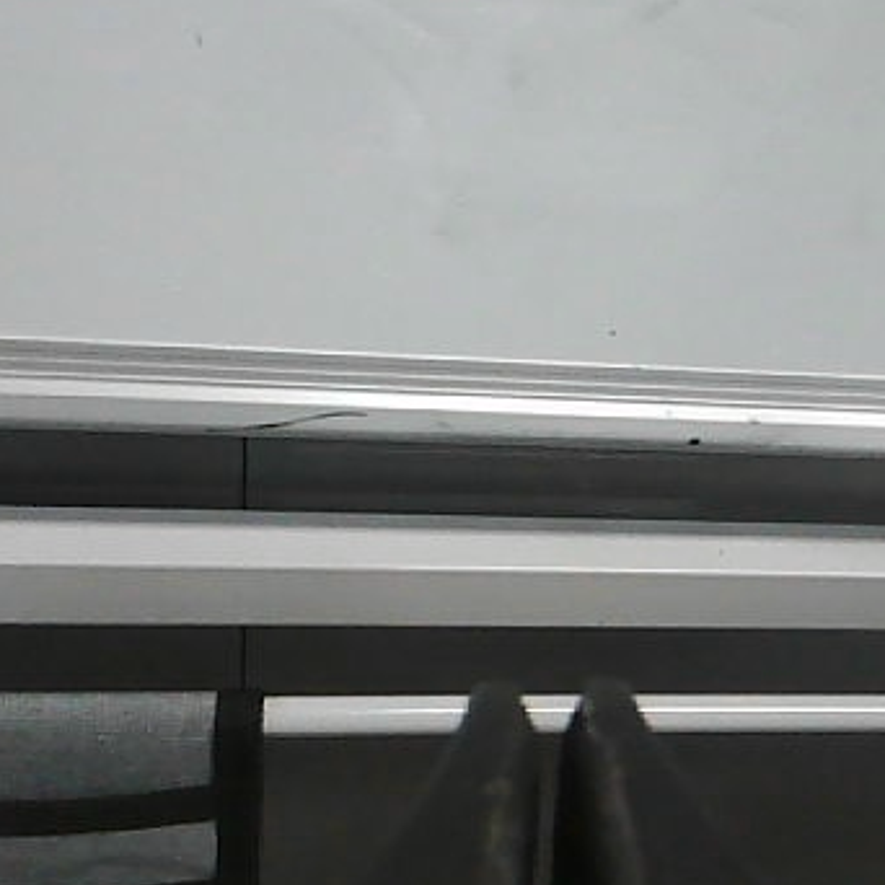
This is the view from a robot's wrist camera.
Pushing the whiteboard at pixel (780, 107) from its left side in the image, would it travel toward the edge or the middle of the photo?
the edge
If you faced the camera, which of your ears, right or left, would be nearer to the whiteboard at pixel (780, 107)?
left
